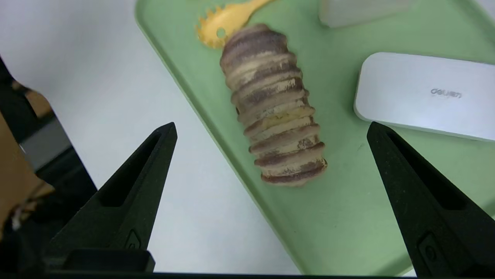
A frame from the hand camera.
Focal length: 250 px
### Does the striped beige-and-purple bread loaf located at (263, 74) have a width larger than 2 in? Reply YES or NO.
YES

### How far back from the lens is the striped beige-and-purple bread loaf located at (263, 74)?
22.2 cm

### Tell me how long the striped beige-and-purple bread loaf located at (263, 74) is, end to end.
15.5 cm

